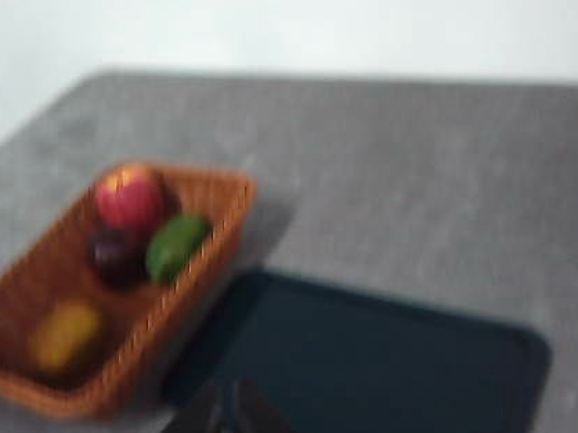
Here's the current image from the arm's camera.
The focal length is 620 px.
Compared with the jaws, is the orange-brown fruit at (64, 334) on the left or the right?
left
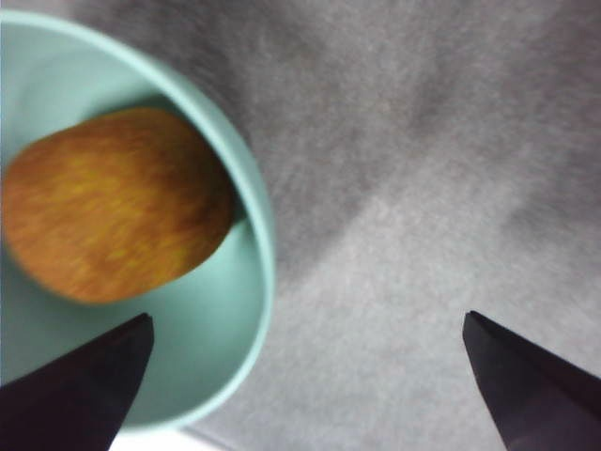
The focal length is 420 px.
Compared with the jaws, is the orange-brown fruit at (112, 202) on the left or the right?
left
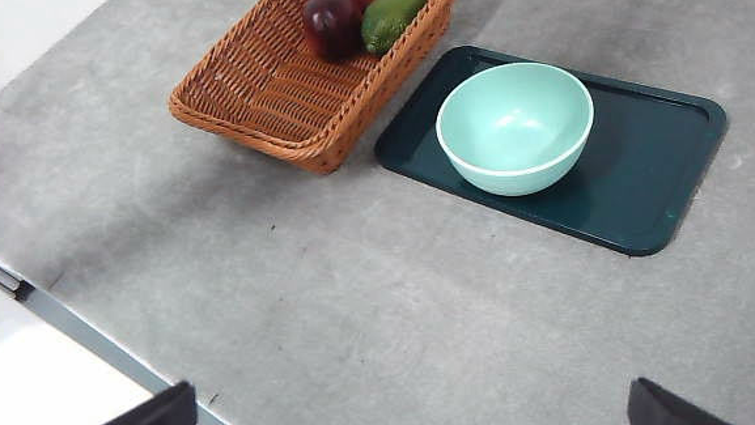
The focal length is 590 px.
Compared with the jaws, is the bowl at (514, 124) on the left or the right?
right
